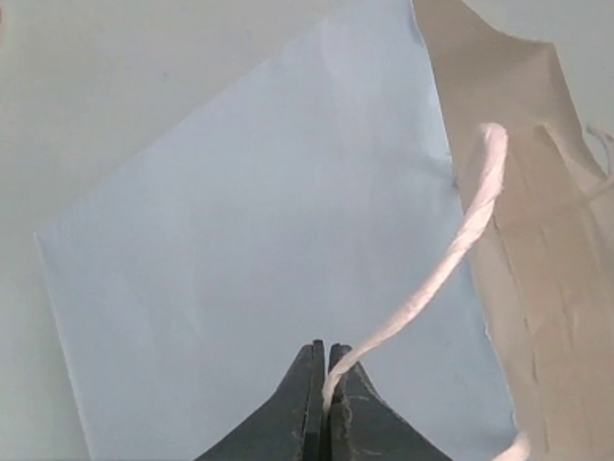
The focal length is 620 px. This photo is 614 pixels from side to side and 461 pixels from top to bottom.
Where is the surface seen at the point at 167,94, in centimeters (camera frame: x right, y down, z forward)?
(-9.8, -9.5, 45.4)

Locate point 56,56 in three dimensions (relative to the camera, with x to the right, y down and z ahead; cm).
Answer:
(-18.1, -12.5, 46.8)

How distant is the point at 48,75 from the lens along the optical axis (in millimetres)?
467

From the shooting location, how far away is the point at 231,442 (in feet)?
0.288

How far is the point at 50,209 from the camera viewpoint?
1.486 ft

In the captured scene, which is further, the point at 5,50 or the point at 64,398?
the point at 5,50

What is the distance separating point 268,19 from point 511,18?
168mm

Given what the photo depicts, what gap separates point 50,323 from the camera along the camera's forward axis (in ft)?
1.445

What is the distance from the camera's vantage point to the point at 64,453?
16.81 inches

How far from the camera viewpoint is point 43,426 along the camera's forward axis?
43.1cm

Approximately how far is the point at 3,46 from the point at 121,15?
9.1 centimetres

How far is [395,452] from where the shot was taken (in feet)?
0.270

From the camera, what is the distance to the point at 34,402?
17.11 inches

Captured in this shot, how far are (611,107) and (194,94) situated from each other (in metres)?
0.285

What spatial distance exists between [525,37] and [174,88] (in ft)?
0.806

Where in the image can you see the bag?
(250, 236)
